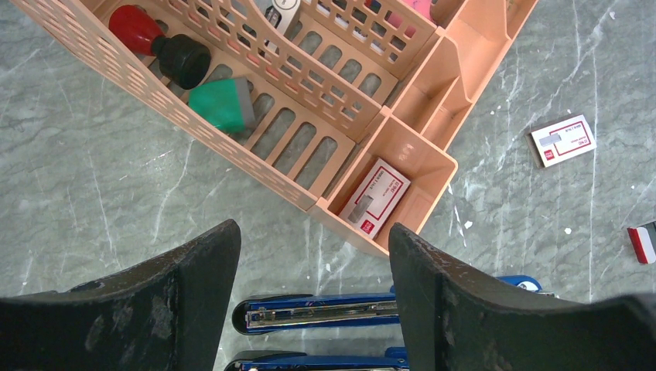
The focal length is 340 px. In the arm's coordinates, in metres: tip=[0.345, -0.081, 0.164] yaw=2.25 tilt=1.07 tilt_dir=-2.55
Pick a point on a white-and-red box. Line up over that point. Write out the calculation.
White-and-red box: pixel (372, 202)
Where the gripper would land: (294, 235)
Offset right in the picture ≈ 0.068 m
Offset up in the picture ≈ 0.030 m
Picture right, in the arm's axes = (cos(yaw), sin(yaw)) = (cos(2.25), sin(2.25)) = (-0.628, 0.778)
Picture up, in the arm's axes = (-sin(yaw), cos(yaw)) = (-0.778, -0.628)
Move = offset right × picture right + offset up × picture up = 0.068 × (-0.628, 0.778) + 0.030 × (-0.778, -0.628) = (-0.066, 0.034) m
New position = tip + move = (0.345, -0.081) + (-0.066, 0.034) = (0.279, -0.047) m
Distance to move = √((-0.066)² + 0.034²) = 0.074 m
Already lined up (within 0.02 m)? 0.074 ≥ 0.02, so no
